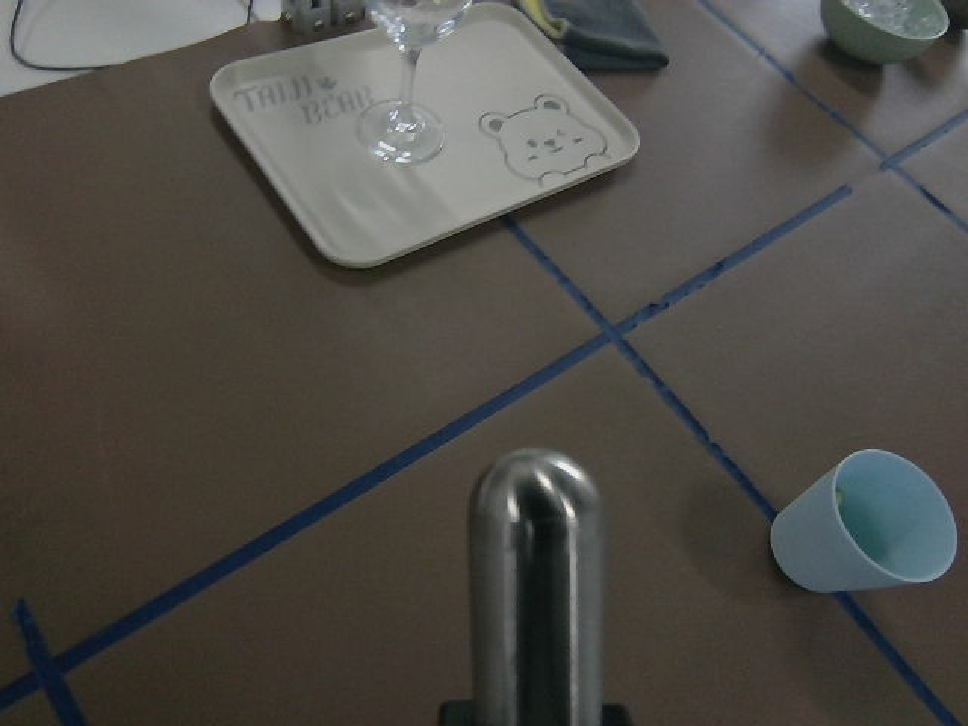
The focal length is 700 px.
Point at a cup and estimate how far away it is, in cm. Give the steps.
Position in the image: (871, 525)
Edge pixels: (854, 454), (870, 589)
Apparent size = √((870 - 854)² + (589 - 454)²) = 136 px
Real size ≈ 7.7 cm
Distance from the camera = focal length · real size / apparent size = 700 · 7.7 / 136 = 39.6 cm
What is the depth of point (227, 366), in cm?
42.4
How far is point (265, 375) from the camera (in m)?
0.43
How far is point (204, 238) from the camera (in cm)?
45.6
